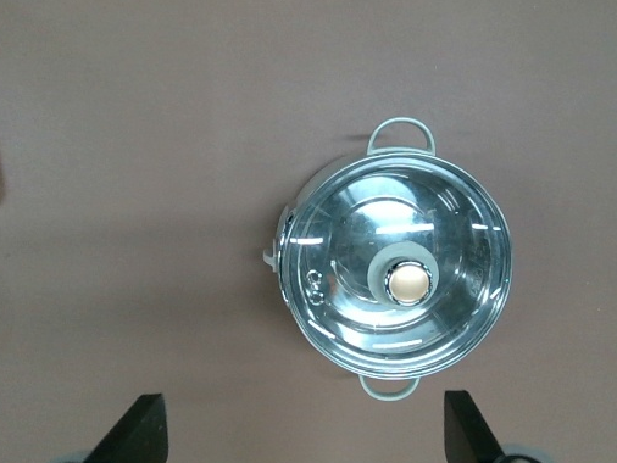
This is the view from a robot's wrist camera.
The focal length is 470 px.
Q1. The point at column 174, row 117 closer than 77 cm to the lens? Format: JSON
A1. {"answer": true}

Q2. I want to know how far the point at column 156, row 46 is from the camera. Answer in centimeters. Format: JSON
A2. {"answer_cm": 58.0}

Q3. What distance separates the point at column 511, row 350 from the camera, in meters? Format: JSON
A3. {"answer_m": 0.637}

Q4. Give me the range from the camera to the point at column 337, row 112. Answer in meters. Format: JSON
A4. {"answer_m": 0.591}

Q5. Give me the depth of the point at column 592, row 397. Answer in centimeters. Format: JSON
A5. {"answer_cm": 64.8}

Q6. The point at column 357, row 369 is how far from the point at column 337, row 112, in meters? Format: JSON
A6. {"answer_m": 0.311}

